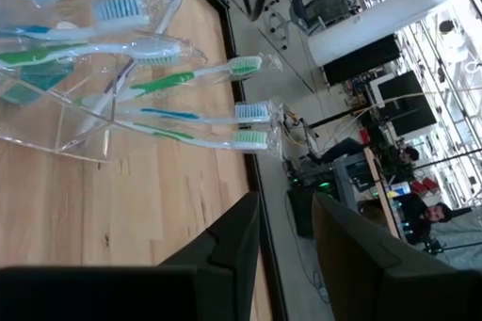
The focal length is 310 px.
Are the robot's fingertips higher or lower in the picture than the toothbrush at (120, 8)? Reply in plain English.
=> The robot's fingertips are lower in the picture.
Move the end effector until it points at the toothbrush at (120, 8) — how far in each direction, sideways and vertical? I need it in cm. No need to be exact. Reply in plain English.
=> About 8 cm to the left and 7 cm up.
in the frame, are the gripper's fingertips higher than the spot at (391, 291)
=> Yes.
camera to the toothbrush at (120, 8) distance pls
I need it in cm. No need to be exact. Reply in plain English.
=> It's about 15 cm away.
